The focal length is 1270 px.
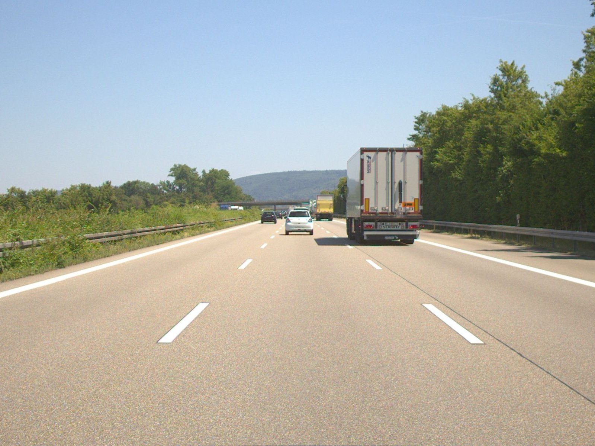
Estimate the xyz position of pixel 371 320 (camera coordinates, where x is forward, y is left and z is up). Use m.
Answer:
(17.25, -1.00, -1.31)

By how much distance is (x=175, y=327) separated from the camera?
52.7 ft

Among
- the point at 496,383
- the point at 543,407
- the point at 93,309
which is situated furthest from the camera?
the point at 93,309

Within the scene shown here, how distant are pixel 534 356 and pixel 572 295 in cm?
961

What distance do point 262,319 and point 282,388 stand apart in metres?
6.69

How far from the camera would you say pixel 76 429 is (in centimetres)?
879

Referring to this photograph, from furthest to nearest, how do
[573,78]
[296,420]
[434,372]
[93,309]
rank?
[573,78]
[93,309]
[434,372]
[296,420]

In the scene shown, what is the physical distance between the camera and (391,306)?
65.0 ft

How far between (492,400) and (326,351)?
3.63 meters

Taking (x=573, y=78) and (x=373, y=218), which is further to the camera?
(x=573, y=78)

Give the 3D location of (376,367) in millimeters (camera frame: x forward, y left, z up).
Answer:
(12248, -758, -1377)

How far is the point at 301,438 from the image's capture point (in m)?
8.45

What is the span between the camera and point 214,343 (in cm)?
1437

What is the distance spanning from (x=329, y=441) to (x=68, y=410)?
2227 millimetres

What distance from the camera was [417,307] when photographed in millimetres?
19466

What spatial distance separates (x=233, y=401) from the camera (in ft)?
33.4

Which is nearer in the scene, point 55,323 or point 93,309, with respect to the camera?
point 55,323

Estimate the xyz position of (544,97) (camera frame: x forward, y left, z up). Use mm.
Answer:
(77510, -15044, 7594)

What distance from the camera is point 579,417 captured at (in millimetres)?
9304

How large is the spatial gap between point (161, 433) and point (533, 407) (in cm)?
296

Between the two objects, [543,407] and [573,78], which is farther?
[573,78]

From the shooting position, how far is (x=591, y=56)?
186ft

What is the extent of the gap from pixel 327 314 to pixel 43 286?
8.01 meters
